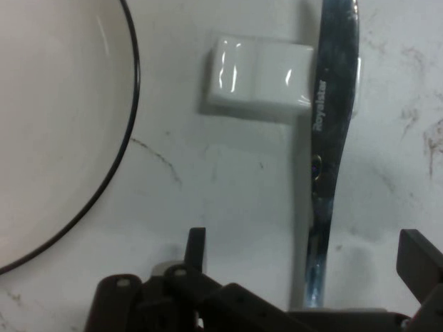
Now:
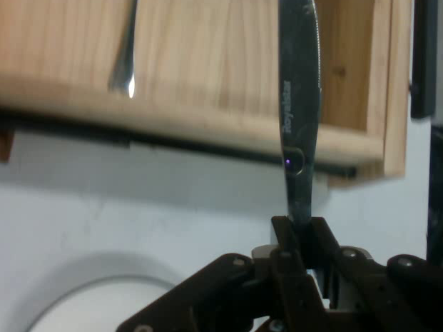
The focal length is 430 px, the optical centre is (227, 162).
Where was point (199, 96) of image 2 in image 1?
out of view
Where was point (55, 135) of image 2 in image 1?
out of view
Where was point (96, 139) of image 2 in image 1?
out of view
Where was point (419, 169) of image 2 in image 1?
out of view
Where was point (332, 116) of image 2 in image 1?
out of view
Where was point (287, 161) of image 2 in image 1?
moved
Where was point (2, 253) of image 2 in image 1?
out of view
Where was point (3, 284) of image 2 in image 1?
out of view
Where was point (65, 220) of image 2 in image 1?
out of view
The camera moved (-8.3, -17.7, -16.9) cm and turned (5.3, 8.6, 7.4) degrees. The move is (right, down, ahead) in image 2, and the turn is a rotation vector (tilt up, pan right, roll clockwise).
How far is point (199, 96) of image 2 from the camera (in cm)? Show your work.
Same point in image 1: out of view, so can't triangulate
Estimated depth ≈ 40.8 cm
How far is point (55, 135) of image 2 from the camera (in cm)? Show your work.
Same point in image 1: out of view, so can't triangulate
Estimated depth ≈ 36.1 cm
